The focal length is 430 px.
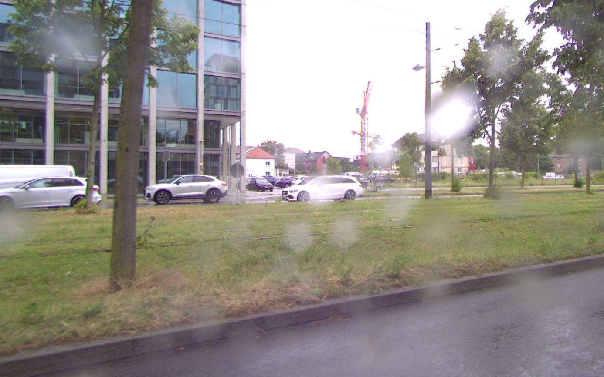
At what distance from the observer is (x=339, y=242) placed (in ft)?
25.0

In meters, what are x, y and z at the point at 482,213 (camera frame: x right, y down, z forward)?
(5.45, 0.72, 12.73)

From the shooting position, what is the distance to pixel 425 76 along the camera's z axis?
21191 mm

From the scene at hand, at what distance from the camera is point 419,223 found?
34.8 feet

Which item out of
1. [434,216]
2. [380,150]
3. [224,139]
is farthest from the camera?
[224,139]

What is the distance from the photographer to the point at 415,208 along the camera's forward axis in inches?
576

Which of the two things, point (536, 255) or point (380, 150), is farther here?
point (380, 150)

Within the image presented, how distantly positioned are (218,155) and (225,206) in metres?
26.9

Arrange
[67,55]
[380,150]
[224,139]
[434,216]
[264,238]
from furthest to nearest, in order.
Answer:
[224,139]
[380,150]
[67,55]
[434,216]
[264,238]

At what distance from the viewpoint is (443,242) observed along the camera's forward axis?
807 centimetres

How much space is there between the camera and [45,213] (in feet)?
46.6

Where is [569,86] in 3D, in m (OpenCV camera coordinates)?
(19.60, -7.16, 30.18)

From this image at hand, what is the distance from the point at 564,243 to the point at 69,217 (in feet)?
42.0

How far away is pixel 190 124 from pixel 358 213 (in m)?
33.0

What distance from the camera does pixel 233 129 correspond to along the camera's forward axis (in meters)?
44.8

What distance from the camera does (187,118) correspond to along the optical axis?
4239 cm

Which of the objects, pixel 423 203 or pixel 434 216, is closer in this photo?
pixel 434 216

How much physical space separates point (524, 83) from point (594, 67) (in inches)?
271

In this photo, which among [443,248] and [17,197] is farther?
[17,197]

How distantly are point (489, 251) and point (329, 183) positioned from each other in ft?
57.2

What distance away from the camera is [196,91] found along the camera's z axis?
3919 cm

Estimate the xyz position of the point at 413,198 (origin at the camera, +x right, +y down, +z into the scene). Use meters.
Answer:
(5.16, 0.44, 19.65)

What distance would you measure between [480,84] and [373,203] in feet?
32.5
